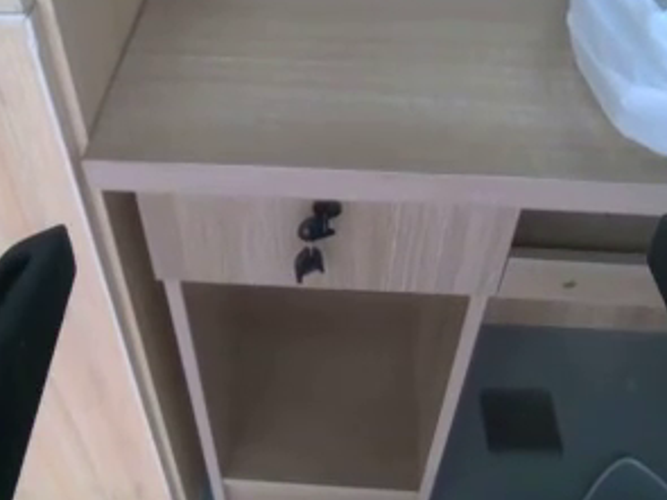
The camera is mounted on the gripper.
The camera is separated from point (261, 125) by 51.3 cm.
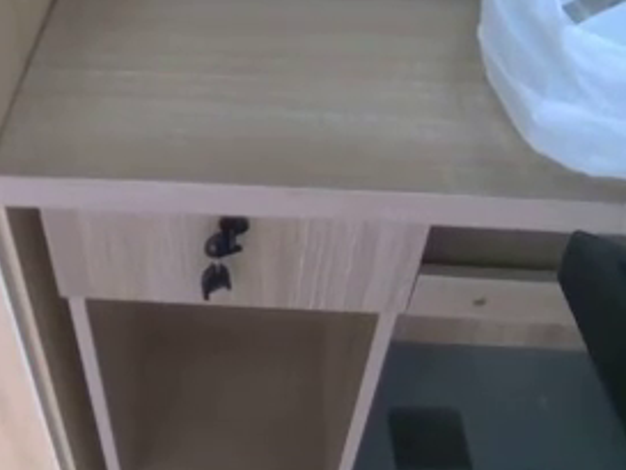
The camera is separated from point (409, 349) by 117.9 cm.
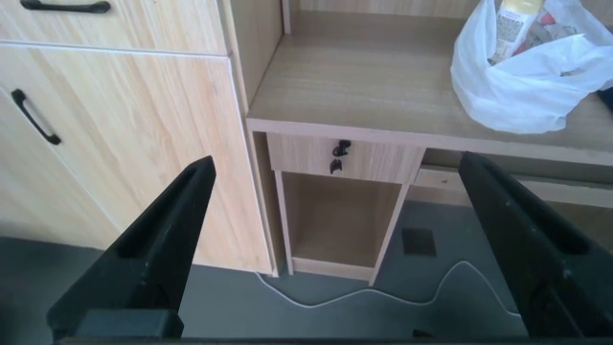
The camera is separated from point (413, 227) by 108.6 cm.
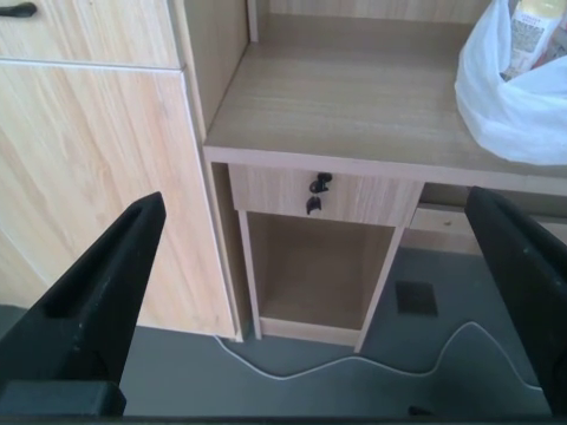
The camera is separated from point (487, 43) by 48.4 cm.
